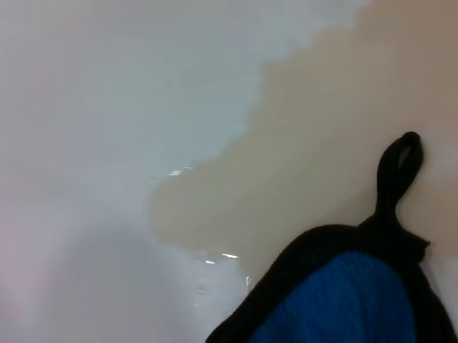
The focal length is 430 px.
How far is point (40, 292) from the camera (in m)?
0.22
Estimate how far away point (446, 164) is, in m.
0.18
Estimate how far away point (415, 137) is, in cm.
18.9
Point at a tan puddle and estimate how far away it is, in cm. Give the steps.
Position in the image: (371, 82)
Edges: (275, 62), (363, 219)
Span in pixels = √((363 - 275)² + (219 - 62)²) = 180 px
True span ≈ 8.7 cm
Depth = focal length × true span / span in pixels = 430 × 8.7 / 180 = 20.8 cm
